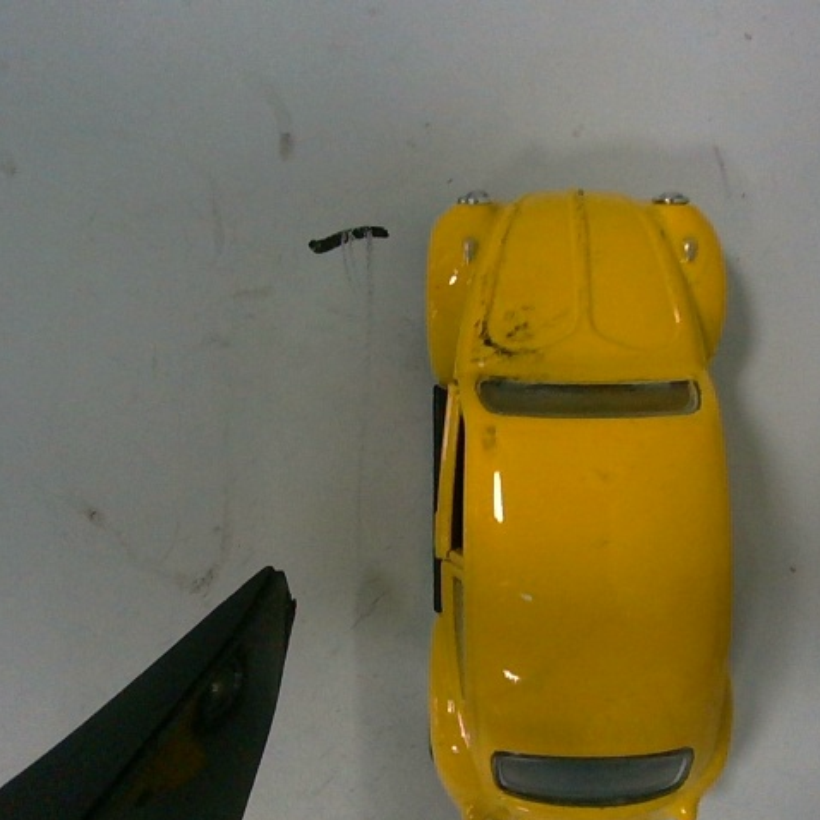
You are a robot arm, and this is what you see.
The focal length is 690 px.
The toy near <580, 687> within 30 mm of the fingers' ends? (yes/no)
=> Yes.
